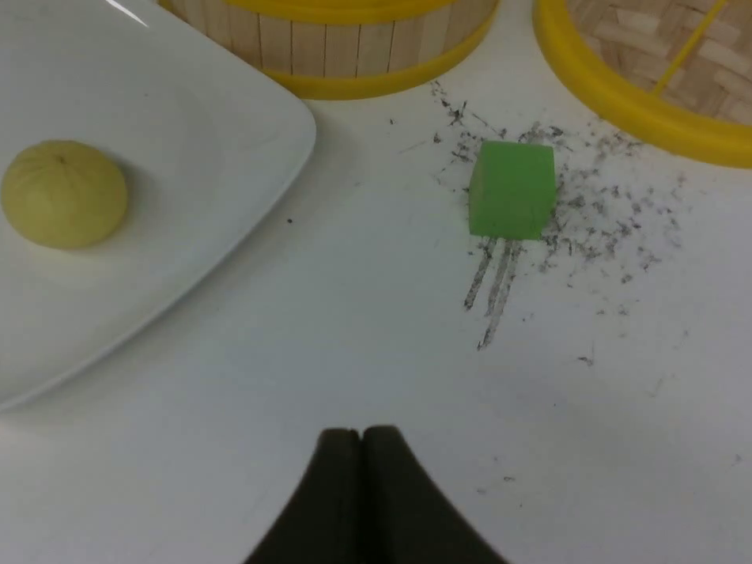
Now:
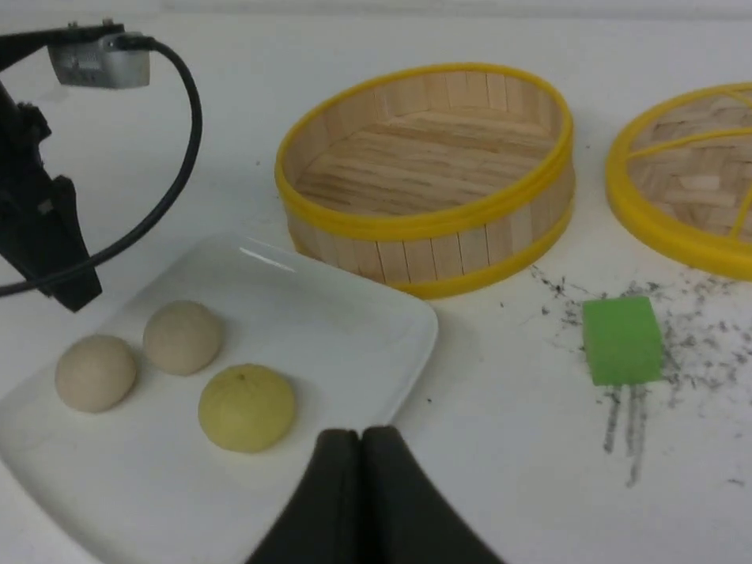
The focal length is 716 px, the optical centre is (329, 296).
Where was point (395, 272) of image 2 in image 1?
[276, 57]
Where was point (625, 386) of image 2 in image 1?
[501, 240]
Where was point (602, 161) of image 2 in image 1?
out of view
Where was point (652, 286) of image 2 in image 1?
[556, 132]
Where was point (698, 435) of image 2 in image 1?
[562, 306]
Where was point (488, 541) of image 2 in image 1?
[323, 389]
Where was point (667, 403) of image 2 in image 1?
[539, 265]
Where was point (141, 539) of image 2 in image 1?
out of view
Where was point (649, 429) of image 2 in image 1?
[515, 292]
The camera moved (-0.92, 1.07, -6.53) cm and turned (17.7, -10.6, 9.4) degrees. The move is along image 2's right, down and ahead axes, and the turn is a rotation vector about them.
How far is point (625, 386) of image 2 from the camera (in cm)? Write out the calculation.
Same point in image 1: (501, 240)
Lens distortion: small
Without the rotation = (501, 240) rotated by (-17.7, 10.6, -9.4) degrees = (661, 426)
Parallax in y = 426 - 386 = 40 px
Pixels from centre = 426 - 296 = 130 px
Depth = (focal length * move down - pixels from centre * move ahead) / parallax = (716 * 1.07 - 130 * (-6.53)) / 40 = (766.12 - (-848.9)) / 40 = 1615.02 / 40 = 40.4 cm
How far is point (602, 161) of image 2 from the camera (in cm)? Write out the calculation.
Same point in image 1: out of view, so can't triangulate
Estimated depth ≈ 56.9 cm
